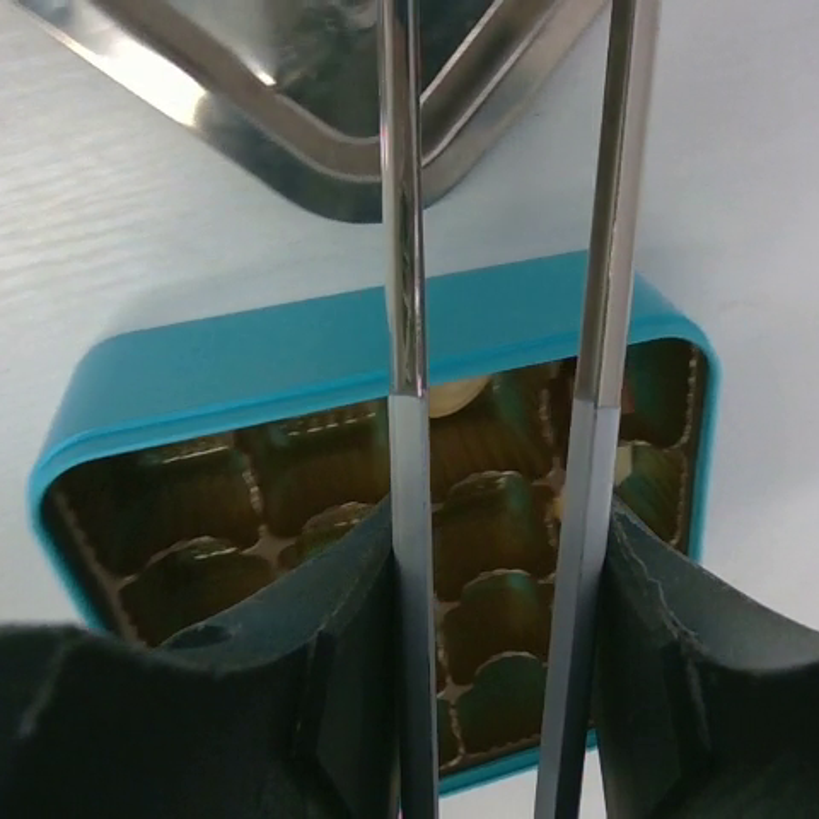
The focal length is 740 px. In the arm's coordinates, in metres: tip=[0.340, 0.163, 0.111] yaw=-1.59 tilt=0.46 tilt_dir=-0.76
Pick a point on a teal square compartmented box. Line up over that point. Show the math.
Teal square compartmented box: at (207, 473)
Going straight down, the gripper lands at: (446, 391)
Offset right in the picture ~ -0.063 m
Offset up in the picture ~ -0.031 m
Picture right, in the arm's axes = (cos(yaw), sin(yaw)) = (cos(-1.59), sin(-1.59)) = (-0.019, -1.000)
Picture up, in the arm's axes = (-sin(yaw), cos(yaw)) = (1.000, -0.019)
Move = offset right * picture right + offset up * picture up = -0.063 * (-0.019, -1.000) + (-0.031) * (1.000, -0.019) = (-0.030, 0.064) m
New position = tip + move = (0.340, 0.163) + (-0.030, 0.064) = (0.310, 0.227) m
Length of the move = sqrt((-0.030)**2 + 0.064**2) = 0.071 m
Lined up before the move (within 0.02 m)? 0.071 >= 0.02, so no
